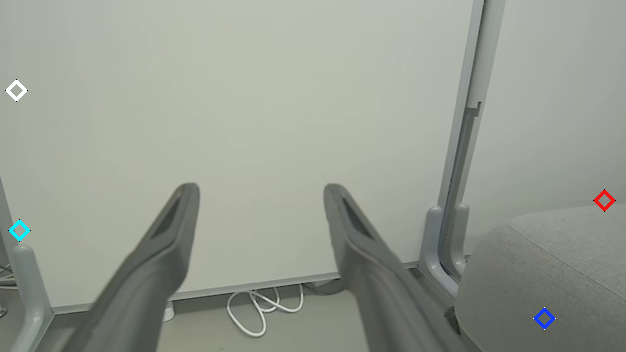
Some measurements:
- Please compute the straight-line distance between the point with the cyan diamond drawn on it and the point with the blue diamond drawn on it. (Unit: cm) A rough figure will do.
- 94 cm
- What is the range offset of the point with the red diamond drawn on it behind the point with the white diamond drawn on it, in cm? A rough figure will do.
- 55 cm
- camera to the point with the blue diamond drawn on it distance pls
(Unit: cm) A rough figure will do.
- 50 cm
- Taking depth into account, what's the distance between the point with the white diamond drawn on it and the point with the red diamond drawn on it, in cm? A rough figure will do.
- 153 cm
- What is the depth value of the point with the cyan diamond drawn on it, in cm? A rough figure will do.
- 60 cm
